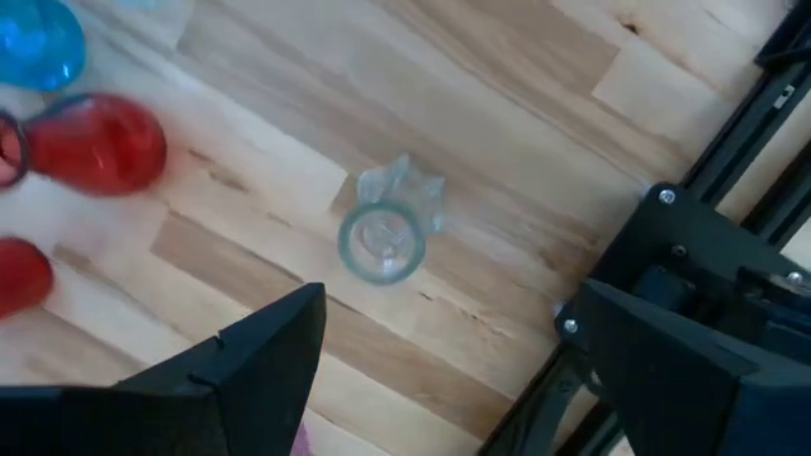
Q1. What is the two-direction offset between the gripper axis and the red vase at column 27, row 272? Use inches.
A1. Left 11.6 inches / down 3.1 inches.

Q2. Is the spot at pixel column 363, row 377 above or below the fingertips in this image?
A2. Below.

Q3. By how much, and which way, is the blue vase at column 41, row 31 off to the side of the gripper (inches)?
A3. Left 9.4 inches.

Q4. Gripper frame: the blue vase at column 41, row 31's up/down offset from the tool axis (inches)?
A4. Up 3.2 inches.

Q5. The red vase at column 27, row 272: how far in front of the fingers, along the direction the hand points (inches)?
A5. About 6.7 inches.

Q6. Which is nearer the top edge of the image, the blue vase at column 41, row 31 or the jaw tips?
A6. The blue vase at column 41, row 31.

